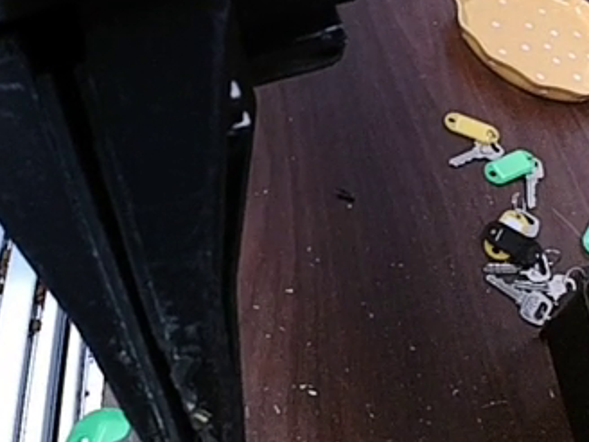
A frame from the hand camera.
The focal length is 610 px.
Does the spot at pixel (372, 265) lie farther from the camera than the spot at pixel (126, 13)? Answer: Yes.
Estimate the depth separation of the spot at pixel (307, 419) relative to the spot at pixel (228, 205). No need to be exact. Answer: About 24 cm.
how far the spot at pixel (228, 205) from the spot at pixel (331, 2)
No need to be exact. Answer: About 5 cm.
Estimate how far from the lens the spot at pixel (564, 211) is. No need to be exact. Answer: About 46 cm.
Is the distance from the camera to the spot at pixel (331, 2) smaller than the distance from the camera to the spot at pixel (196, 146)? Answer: No.
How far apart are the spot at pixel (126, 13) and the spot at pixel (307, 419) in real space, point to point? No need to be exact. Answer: About 31 cm.
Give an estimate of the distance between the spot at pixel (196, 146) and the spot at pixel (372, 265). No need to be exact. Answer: About 34 cm.
